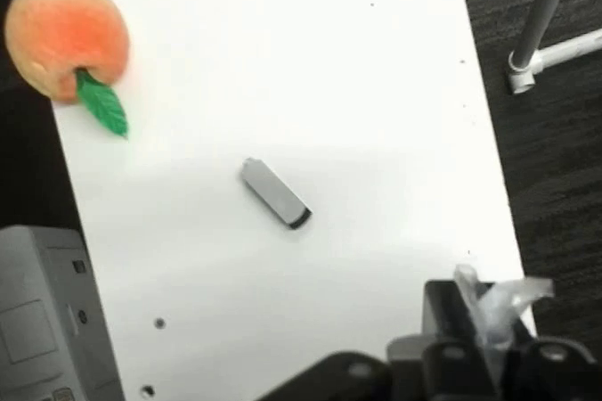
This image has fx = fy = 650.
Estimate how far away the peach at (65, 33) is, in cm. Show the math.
Real size ≈ 7.1 cm
Opposite edges: (12, 60), (116, 8)
Size in the image = √((116 − 12)² + (60 − 8)²) = 116 px
Distance from the camera = focal length × real size ÷ size in the image = 650 × 7.1 ÷ 116 = 39.8 cm
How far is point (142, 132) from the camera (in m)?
0.460
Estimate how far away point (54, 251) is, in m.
1.140
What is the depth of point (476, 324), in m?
0.149
